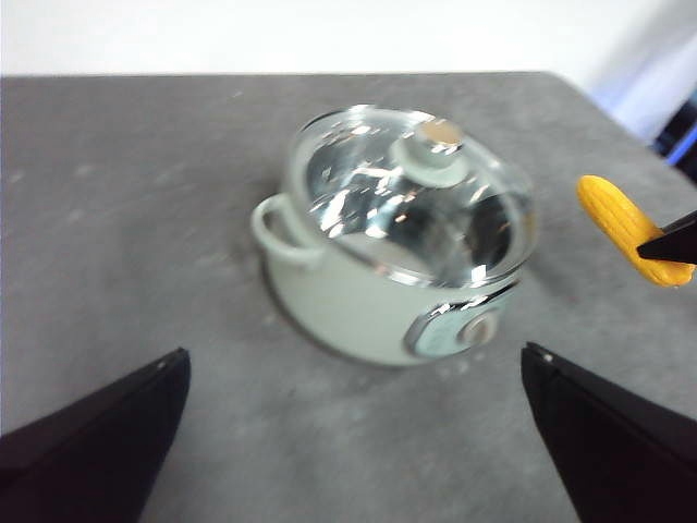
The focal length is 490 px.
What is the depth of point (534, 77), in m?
1.048
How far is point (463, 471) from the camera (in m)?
0.431
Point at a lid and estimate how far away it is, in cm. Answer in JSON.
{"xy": [390, 222], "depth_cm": 57.0}
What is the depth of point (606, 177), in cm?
83.7
